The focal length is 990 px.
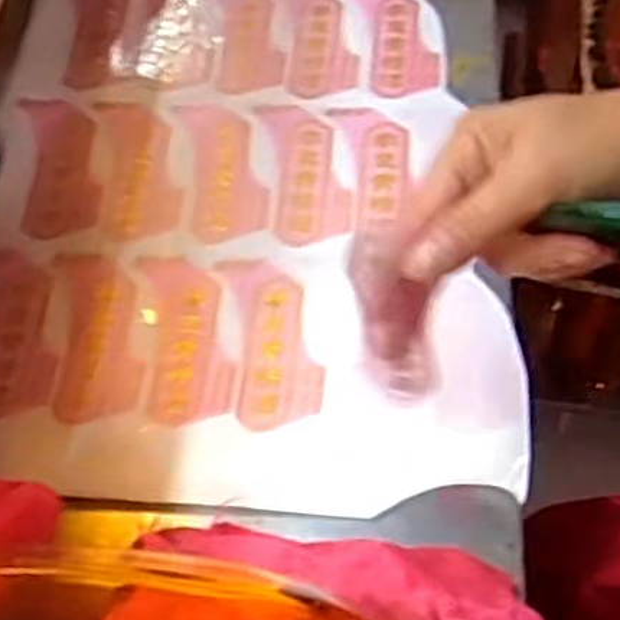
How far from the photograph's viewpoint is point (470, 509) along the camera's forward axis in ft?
1.410

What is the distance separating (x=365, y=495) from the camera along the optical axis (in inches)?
17.07

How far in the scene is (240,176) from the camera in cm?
55.0

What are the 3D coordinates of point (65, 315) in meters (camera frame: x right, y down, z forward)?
(-0.125, 0.003, 0.507)

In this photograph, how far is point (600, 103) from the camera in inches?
13.95

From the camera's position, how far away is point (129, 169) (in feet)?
1.827

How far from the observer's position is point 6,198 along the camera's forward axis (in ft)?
1.790

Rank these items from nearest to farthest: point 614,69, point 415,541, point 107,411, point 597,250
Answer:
1. point 597,250
2. point 415,541
3. point 107,411
4. point 614,69

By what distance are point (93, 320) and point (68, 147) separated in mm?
121

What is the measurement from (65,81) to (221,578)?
379 mm

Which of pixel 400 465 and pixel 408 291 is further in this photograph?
pixel 400 465

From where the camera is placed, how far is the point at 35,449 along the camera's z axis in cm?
45.7

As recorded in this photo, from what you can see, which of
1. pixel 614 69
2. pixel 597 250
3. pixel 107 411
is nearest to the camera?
pixel 597 250

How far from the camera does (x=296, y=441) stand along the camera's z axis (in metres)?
0.453

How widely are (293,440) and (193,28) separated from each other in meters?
0.299

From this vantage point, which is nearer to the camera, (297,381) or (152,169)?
(297,381)

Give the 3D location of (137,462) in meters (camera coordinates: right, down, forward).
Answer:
(-0.079, 0.070, 0.449)

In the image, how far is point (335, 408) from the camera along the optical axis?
462 mm

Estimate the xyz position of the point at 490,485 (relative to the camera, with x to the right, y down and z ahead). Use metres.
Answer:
(0.080, 0.078, 0.432)

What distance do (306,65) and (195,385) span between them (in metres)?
0.225

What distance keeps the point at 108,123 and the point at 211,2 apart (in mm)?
120

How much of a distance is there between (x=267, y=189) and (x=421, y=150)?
8.8 cm

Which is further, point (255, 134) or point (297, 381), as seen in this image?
point (255, 134)
